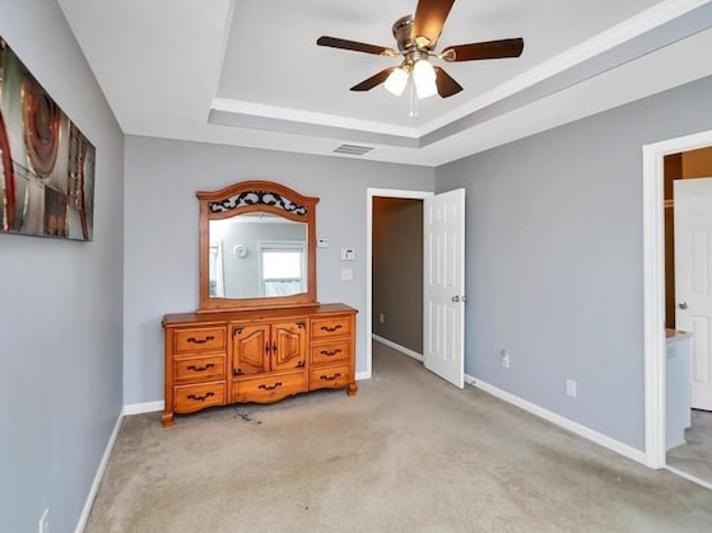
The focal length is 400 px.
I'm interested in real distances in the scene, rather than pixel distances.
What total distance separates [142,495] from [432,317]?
3.08 m

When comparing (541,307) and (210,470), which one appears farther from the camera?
(541,307)

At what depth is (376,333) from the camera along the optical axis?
618 cm

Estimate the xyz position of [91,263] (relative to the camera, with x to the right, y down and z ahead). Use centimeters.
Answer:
(-145, -1, 224)

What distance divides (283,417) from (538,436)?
1.98 metres

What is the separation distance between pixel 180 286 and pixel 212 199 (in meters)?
0.83

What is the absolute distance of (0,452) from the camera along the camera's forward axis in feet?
3.84

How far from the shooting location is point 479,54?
1891 mm

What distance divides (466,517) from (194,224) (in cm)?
306

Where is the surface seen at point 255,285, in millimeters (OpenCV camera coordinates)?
(-953, 184, 3824)

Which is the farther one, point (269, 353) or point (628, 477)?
point (269, 353)

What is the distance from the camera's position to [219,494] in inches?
88.7

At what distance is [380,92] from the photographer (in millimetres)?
2975

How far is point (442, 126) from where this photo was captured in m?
3.51

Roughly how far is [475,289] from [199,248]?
106 inches

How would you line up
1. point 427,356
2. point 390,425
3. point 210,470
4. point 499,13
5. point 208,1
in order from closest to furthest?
point 208,1, point 499,13, point 210,470, point 390,425, point 427,356

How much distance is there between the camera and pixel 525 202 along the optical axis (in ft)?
11.2

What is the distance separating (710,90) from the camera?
7.09 feet

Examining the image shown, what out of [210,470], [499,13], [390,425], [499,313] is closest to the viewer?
[499,13]

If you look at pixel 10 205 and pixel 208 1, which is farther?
pixel 208 1

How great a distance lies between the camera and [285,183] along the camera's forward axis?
3.95m

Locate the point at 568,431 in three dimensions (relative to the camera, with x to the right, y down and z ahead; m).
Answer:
(1.62, 1.26, 2.95)

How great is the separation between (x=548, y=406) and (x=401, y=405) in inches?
47.8
